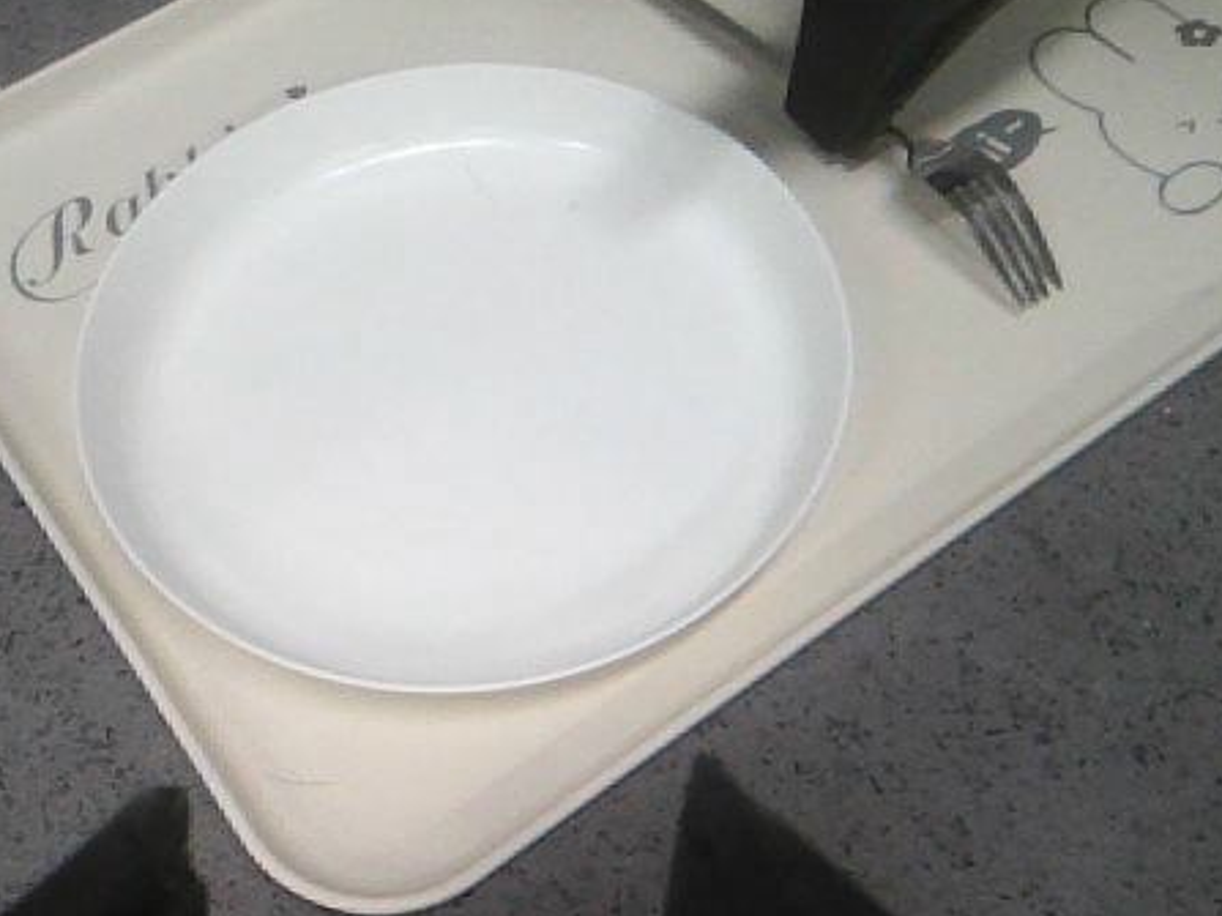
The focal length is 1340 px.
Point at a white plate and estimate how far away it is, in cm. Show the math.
Pixel: (463, 365)
Edges: (80, 378), (848, 378)
Apparent size = 848 - 80 = 768 px
Real size ≈ 18.4 cm
Depth = focal length × real size / apparent size = 1340 × 18.4 / 768 = 32.1 cm
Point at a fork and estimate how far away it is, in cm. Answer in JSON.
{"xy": [960, 173], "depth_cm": 33.9}
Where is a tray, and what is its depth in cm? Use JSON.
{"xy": [378, 802], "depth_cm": 28.7}
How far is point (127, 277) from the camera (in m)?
0.343
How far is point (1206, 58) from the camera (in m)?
0.370
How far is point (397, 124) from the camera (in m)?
0.370
